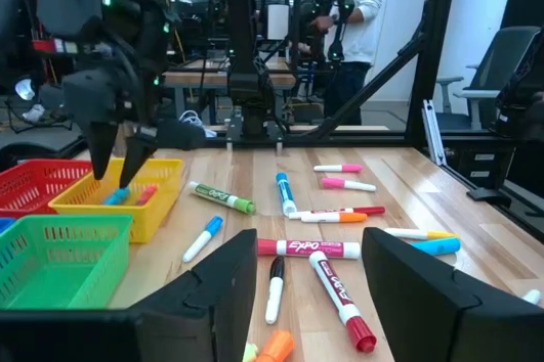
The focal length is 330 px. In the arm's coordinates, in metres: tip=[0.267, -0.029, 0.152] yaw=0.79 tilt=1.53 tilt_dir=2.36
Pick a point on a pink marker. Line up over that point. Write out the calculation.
Pink marker: pixel (299, 249)
Where the gripper would land: below the image
Offset right in the image ≈ 0.004 m
Offset up in the image ≈ 0.225 m
Image right, in the arm's axes = (cos(yaw), sin(yaw)) = (cos(0.79), sin(0.79)) = (0.704, 0.710)
Image up, in the arm's axes = (-sin(yaw), cos(yaw)) = (-0.710, 0.704)
Move = offset right * image right + offset up * image up = 0.004 * (0.704, 0.710) + 0.225 * (-0.710, 0.704) = (-0.157, 0.161) m
Goal = tip + move = (0.267, -0.029) + (-0.157, 0.161) = (0.110, 0.132) m
Distance to move = sqrt((-0.157)^2 + 0.161^2) = 0.225 m
Lined up to begin with (within 0.02 m)? 0.225 >= 0.02, so no
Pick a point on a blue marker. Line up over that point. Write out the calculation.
Blue marker: pixel (288, 205)
Where the gripper would land: below the image
Offset right in the image ≈ -0.008 m
Offset up in the image ≈ 0.324 m
Image right, in the arm's axes = (cos(yaw), sin(yaw)) = (cos(0.79), sin(0.79)) = (0.704, 0.710)
Image up, in the arm's axes = (-sin(yaw), cos(yaw)) = (-0.710, 0.704)
Move = offset right * image right + offset up * image up = -0.008 * (0.704, 0.710) + 0.324 * (-0.710, 0.704) = (-0.236, 0.222) m
Goal = tip + move = (0.267, -0.029) + (-0.236, 0.222) = (0.031, 0.193) m
Distance to move = sqrt((-0.236)^2 + 0.222^2) = 0.324 m
Lined up to begin with (within 0.02 m)? 0.324 >= 0.02, so no
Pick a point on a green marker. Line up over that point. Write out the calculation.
Green marker: pixel (243, 205)
Where the gripper would land: below the image
Offset right in the image ≈ -0.071 m
Offset up in the image ≈ 0.325 m
Image right, in the arm's axes = (cos(yaw), sin(yaw)) = (cos(0.79), sin(0.79)) = (0.704, 0.710)
Image up, in the arm's axes = (-sin(yaw), cos(yaw)) = (-0.710, 0.704)
Move = offset right * image right + offset up * image up = -0.071 * (0.704, 0.710) + 0.325 * (-0.710, 0.704) = (-0.281, 0.178) m
Goal = tip + move = (0.267, -0.029) + (-0.281, 0.178) = (-0.014, 0.149) m
Distance to move = sqrt((-0.281)^2 + 0.178^2) = 0.333 m
Lined up to begin with (within 0.02 m)? 0.333 >= 0.02, so no
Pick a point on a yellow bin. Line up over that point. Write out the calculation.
Yellow bin: pixel (74, 197)
Where the gripper would land: below the image
Offset right in the image ≈ -0.269 m
Offset up in the image ≈ 0.270 m
Image right, in the arm's axes = (cos(yaw), sin(yaw)) = (cos(0.79), sin(0.79)) = (0.704, 0.710)
Image up, in the arm's axes = (-sin(yaw), cos(yaw)) = (-0.710, 0.704)
Move = offset right * image right + offset up * image up = -0.269 * (0.704, 0.710) + 0.270 * (-0.710, 0.704) = (-0.381, -0.001) m
Goal = tip + move = (0.267, -0.029) + (-0.381, -0.001) = (-0.114, -0.030) m
Distance to move = sqrt((-0.381)^2 + (-0.001)^2) = 0.381 m
Lined up to begin with (within 0.02 m)? 0.381 >= 0.02, so no
